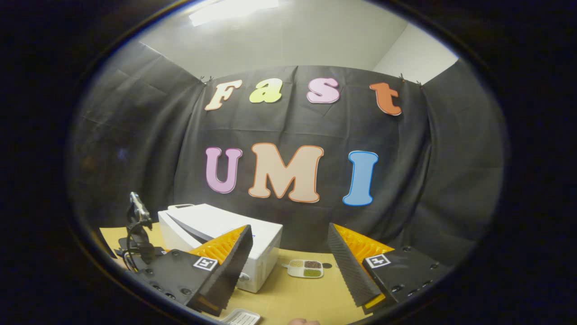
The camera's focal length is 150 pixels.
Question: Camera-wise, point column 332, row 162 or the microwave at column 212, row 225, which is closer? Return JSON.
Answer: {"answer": "microwave at column 212, row 225"}

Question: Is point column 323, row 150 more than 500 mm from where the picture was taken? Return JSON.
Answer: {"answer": true}

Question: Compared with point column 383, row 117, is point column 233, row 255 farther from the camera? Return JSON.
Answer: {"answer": false}

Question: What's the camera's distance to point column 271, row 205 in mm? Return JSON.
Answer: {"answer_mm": 716}

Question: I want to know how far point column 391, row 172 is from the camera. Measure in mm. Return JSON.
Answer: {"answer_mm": 598}

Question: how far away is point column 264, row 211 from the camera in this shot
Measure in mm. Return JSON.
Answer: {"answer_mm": 722}

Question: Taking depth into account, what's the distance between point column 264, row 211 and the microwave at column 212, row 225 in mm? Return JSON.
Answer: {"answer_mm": 338}

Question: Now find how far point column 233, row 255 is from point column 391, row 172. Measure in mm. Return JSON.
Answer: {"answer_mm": 771}

